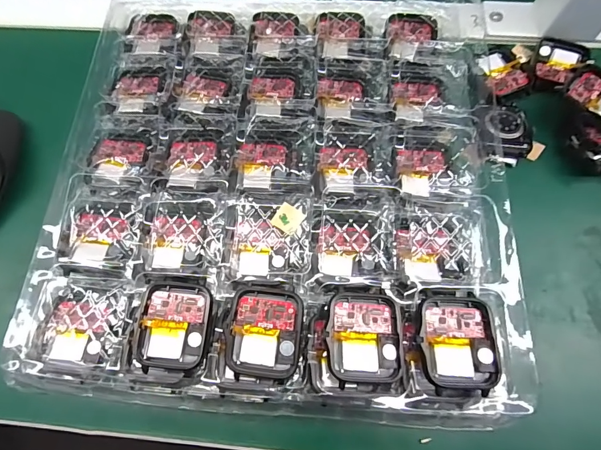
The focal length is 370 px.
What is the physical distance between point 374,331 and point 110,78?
244 mm

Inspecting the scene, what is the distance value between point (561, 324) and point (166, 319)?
22.6 centimetres

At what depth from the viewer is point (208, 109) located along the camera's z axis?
0.25m

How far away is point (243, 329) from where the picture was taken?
0.19 metres

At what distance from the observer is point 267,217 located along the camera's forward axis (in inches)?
8.46

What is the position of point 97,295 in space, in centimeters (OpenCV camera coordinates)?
(-11.3, 4.0, 19.7)

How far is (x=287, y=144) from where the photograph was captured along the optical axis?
241 mm

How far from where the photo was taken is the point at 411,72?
258 millimetres

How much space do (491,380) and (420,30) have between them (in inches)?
9.32

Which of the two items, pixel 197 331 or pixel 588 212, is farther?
pixel 588 212

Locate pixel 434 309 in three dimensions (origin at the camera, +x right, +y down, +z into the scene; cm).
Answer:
(6.8, 4.3, 19.4)

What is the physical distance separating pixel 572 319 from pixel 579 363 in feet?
0.08

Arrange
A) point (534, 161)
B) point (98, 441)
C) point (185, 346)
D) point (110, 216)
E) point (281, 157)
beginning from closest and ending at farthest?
1. point (185, 346)
2. point (110, 216)
3. point (281, 157)
4. point (534, 161)
5. point (98, 441)

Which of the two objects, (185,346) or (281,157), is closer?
(185,346)

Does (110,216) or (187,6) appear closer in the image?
(110,216)

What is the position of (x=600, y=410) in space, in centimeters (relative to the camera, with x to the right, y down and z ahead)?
(16.2, 10.1, 21.2)

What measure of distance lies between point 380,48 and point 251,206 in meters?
0.16

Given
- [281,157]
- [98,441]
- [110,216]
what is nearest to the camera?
[110,216]

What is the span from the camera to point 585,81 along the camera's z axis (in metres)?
0.26

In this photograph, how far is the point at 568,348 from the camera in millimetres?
222

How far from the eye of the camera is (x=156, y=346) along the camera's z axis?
18.6 cm

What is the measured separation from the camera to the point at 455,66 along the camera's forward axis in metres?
0.26
